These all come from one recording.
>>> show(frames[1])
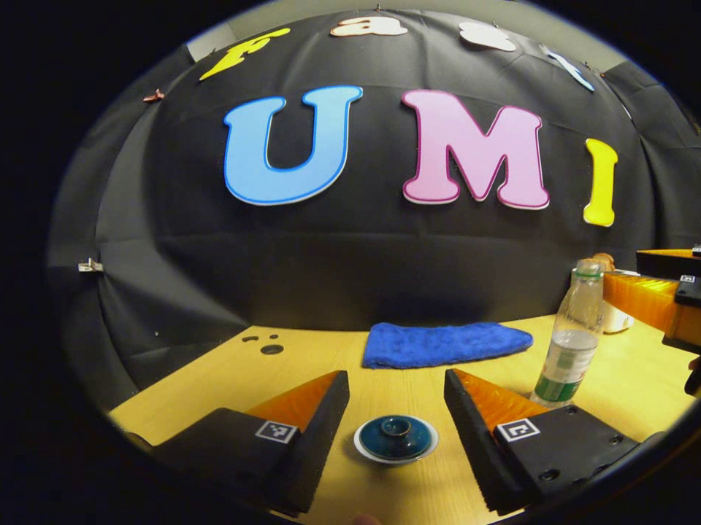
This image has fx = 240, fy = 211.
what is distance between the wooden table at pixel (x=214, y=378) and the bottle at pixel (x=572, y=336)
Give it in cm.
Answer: 53.9 cm
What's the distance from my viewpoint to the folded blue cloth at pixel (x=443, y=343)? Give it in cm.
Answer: 42.2 cm
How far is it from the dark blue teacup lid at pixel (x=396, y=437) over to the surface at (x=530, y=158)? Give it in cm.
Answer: 60.9 cm
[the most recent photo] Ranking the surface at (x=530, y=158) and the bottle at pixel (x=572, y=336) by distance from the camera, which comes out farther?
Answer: the surface at (x=530, y=158)
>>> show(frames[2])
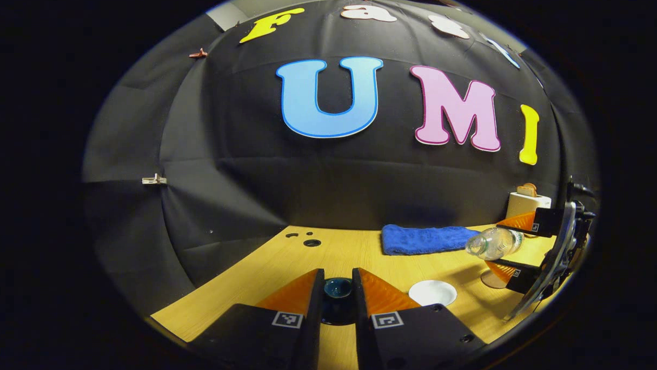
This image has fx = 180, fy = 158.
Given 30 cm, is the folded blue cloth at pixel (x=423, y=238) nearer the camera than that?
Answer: no
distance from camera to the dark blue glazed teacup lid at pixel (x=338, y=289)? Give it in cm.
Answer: 11.4 cm
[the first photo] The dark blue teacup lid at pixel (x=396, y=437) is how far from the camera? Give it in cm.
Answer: 15.1 cm
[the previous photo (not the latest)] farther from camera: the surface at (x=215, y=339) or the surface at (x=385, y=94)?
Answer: the surface at (x=215, y=339)
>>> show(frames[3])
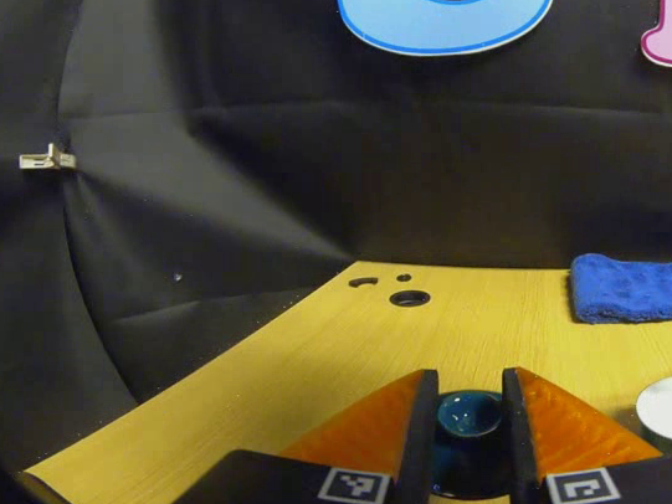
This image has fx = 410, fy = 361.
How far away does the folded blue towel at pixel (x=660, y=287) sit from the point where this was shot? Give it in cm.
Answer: 37.6 cm
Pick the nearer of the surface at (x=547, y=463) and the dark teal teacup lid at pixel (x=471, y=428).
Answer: the surface at (x=547, y=463)
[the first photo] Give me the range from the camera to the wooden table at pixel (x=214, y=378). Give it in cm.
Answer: 32.5 cm
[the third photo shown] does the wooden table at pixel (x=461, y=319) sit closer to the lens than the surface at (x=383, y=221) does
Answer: yes
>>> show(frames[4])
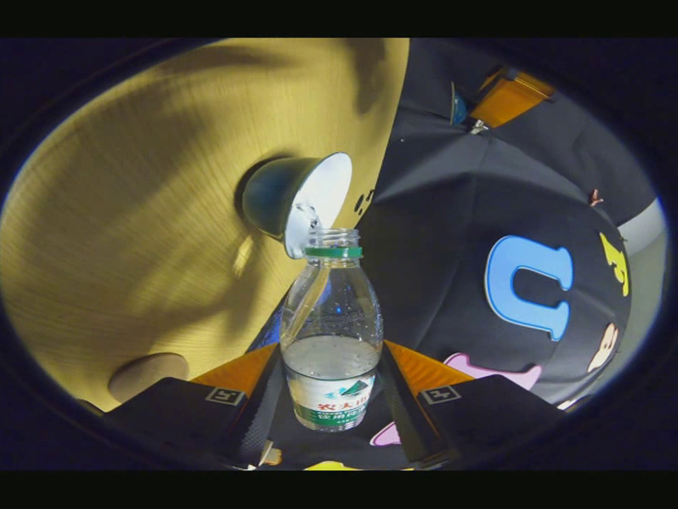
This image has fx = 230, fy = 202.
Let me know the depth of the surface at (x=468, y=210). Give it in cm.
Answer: 60.9 cm
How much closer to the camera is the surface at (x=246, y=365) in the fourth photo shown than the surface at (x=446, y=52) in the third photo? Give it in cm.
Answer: 29.3 cm
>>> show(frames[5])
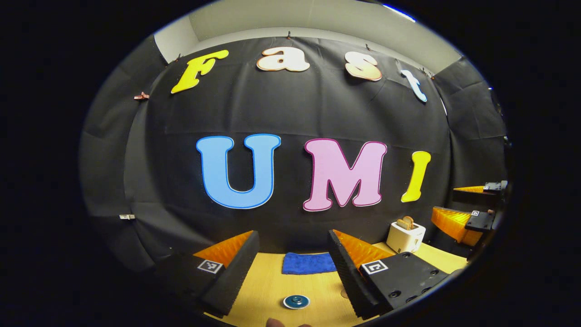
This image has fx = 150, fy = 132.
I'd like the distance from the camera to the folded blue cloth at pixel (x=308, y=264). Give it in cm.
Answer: 50.8 cm
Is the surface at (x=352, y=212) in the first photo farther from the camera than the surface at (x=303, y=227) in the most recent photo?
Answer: no
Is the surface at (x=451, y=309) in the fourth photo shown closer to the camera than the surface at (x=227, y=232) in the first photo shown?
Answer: no
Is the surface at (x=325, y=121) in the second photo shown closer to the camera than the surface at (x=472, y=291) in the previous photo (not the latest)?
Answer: yes
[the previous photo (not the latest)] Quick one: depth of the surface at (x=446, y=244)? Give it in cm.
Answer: 61.6 cm
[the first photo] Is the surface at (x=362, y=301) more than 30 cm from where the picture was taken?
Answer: yes
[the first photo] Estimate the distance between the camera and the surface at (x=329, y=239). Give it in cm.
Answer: 47.3 cm
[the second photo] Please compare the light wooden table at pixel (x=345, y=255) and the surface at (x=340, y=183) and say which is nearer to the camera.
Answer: the light wooden table at pixel (x=345, y=255)
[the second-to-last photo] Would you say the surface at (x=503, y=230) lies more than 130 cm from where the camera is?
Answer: no
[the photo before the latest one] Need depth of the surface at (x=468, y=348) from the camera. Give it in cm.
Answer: 51.4 cm
